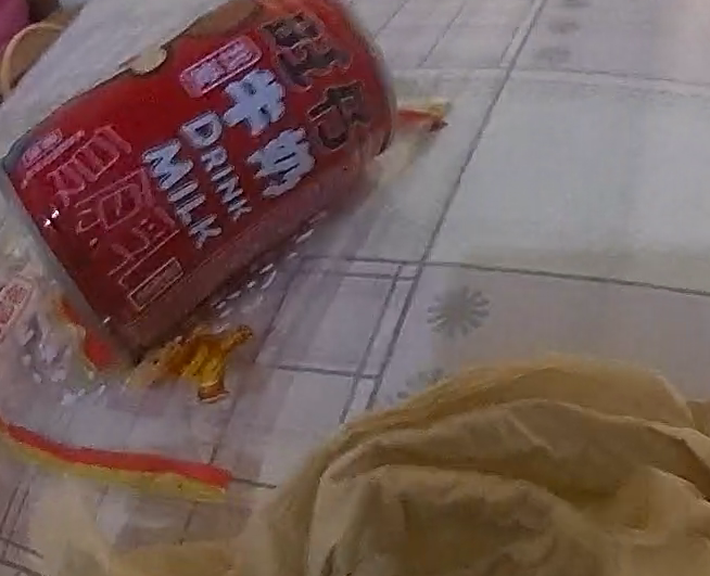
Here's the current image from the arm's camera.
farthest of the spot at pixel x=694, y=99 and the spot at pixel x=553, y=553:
the spot at pixel x=694, y=99
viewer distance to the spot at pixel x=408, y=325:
5.3 inches
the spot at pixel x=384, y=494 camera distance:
3.6 inches
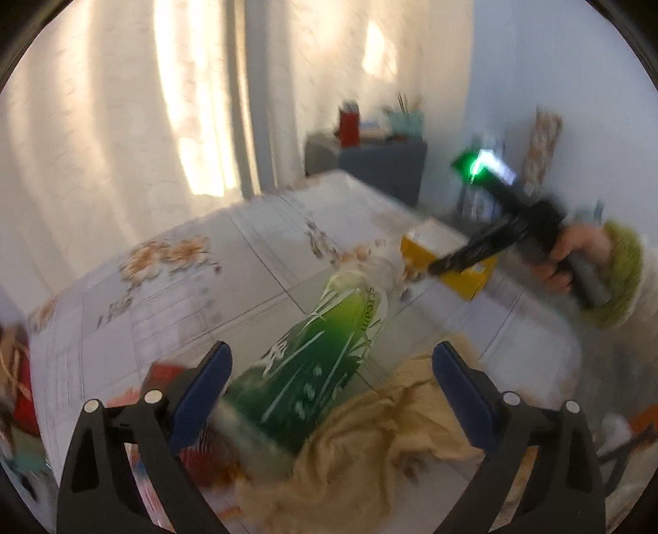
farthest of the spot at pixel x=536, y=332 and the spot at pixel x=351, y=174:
the spot at pixel x=351, y=174
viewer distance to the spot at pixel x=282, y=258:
12.7 inches
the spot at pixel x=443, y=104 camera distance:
39.0 inches
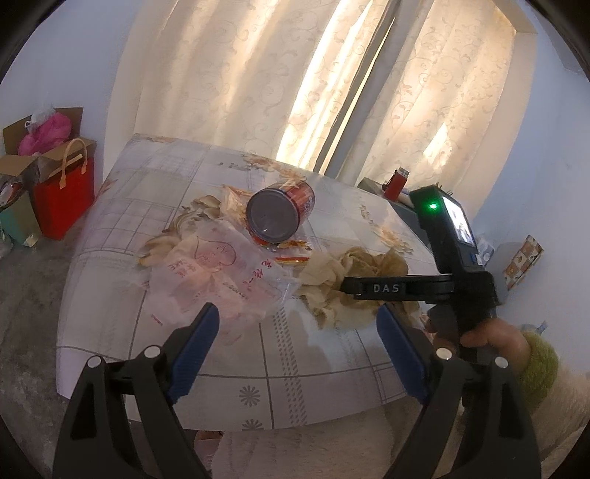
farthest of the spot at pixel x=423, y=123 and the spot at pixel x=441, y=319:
the spot at pixel x=423, y=123
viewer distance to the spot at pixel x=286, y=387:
5.5 inches
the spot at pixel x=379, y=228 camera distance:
18.6 inches
